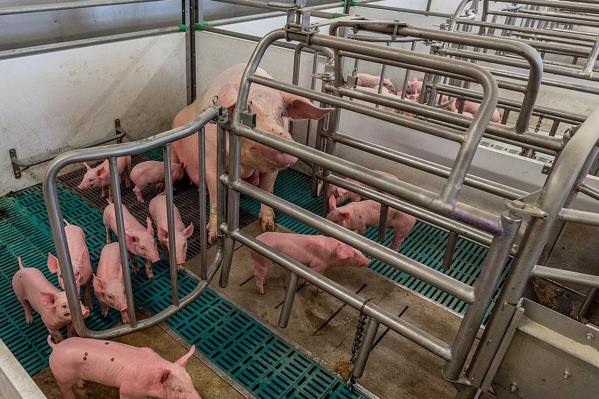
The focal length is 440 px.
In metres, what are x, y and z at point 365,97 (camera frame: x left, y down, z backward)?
(-0.37, -0.58, -2.46)

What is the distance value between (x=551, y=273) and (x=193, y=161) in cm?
265

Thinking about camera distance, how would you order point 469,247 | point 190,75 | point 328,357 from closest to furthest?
point 328,357 < point 469,247 < point 190,75

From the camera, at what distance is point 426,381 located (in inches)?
85.3

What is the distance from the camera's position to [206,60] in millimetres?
4324

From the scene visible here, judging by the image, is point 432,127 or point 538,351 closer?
point 538,351

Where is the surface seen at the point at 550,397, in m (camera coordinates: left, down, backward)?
(-0.79, 0.62, -1.36)

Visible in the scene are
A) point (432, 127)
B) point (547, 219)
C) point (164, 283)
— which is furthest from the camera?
point (164, 283)

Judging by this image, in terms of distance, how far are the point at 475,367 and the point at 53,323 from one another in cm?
184

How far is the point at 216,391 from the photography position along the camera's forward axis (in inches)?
79.2

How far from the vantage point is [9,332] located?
2.24 meters

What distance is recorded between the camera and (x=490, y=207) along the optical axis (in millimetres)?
3185

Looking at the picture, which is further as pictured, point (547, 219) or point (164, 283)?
point (164, 283)

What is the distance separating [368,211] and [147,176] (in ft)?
5.37

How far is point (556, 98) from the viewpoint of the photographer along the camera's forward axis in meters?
4.94

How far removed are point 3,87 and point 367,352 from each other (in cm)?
307

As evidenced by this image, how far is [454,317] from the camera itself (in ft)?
8.40

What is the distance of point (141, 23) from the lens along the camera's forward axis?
458cm

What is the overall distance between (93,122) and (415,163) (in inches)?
110

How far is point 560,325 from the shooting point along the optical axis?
1.30 m

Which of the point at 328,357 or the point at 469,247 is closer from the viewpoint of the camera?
the point at 328,357

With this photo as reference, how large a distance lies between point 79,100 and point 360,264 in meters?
2.72

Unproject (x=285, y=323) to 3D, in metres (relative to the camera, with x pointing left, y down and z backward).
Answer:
(0.07, 0.62, -2.20)
